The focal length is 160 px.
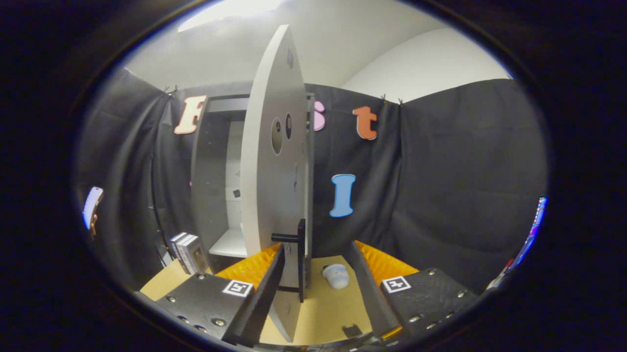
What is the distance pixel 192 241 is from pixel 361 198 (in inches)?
42.24

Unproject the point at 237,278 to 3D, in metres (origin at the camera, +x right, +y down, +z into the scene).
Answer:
(-0.053, 0.074, 0.079)

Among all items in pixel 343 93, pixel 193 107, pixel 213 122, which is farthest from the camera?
pixel 343 93

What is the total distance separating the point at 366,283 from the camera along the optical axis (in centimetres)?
8.6

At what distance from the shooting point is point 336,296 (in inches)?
22.17

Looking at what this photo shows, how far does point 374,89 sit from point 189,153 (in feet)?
6.500

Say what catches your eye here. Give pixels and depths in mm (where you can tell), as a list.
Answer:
- bare white shelf [229,243]: 527 mm
- cabinet door [274,190]
- worktop [318,307]

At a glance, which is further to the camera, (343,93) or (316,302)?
(343,93)

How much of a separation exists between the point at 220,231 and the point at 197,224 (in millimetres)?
204

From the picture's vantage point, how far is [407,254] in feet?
2.936

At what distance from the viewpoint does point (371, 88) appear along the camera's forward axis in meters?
1.581

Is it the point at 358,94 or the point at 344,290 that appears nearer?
the point at 344,290

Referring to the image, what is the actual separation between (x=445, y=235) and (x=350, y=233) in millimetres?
648

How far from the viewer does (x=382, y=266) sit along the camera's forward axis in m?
0.096

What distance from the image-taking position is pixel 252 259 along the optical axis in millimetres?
111

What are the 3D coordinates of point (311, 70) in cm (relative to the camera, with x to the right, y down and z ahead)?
(-7.9, -189.1, 181.6)

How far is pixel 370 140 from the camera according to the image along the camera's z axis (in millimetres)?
1045

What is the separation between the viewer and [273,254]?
0.126 m
